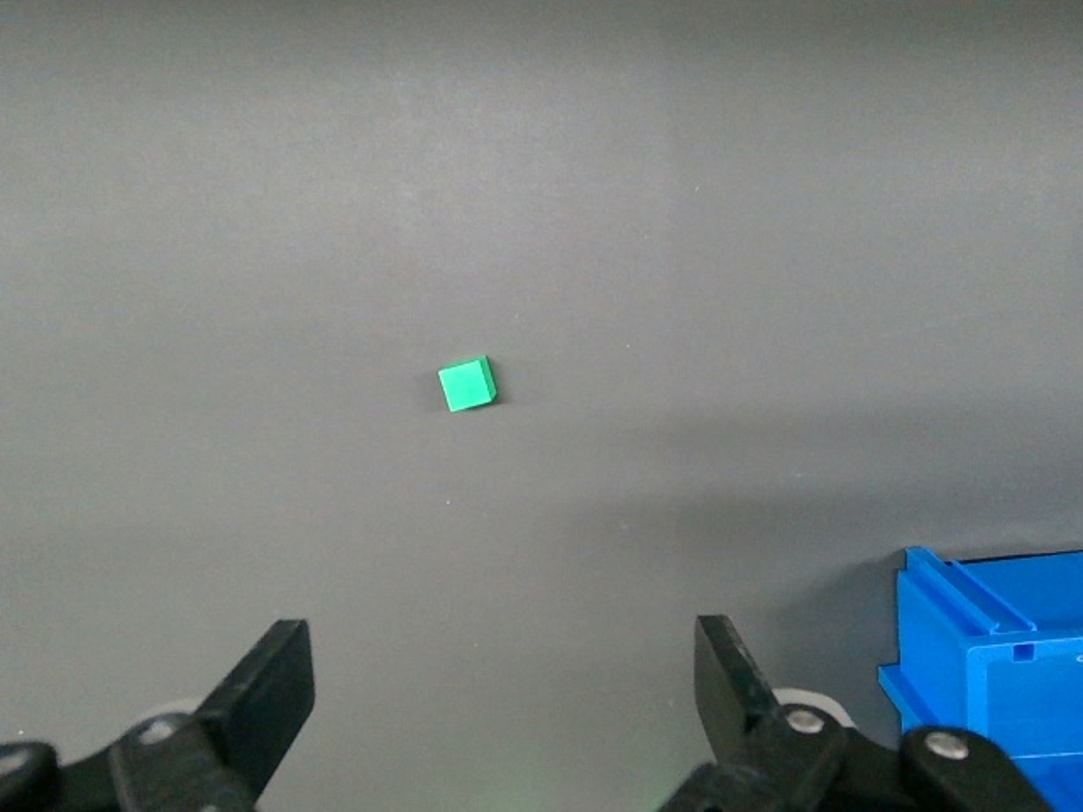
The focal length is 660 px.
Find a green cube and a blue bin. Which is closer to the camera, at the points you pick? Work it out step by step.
Green cube: pixel (467, 381), depth ≈ 53.2 cm
Blue bin: pixel (990, 630), depth ≈ 45.2 cm
Depths: 45.2 < 53.2
Closer: blue bin
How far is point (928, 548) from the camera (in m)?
0.573
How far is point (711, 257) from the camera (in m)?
0.529
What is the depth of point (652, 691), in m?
0.621
